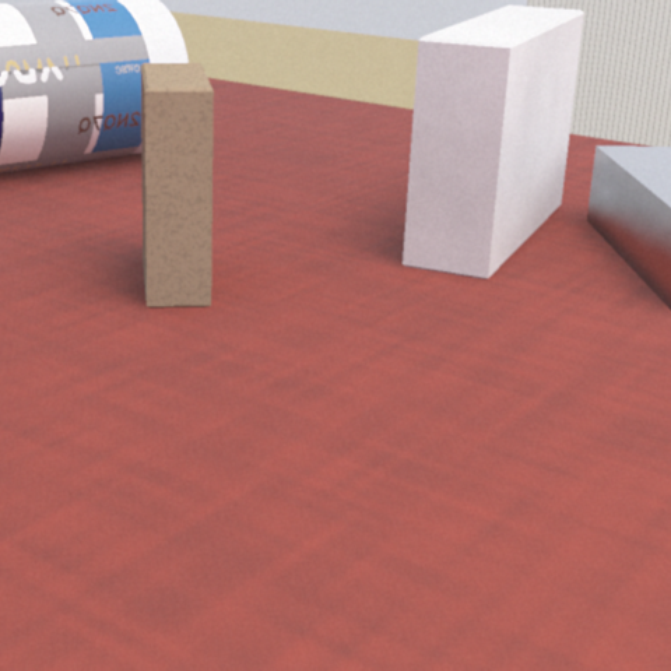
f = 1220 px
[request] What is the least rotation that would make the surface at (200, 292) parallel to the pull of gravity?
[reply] Roughly 0°.
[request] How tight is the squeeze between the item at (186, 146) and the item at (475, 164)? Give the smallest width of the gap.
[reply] Roughly 5 cm.
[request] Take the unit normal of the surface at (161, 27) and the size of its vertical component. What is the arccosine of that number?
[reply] Roughly 45°.
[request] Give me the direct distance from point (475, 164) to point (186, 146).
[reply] Roughly 8 cm.
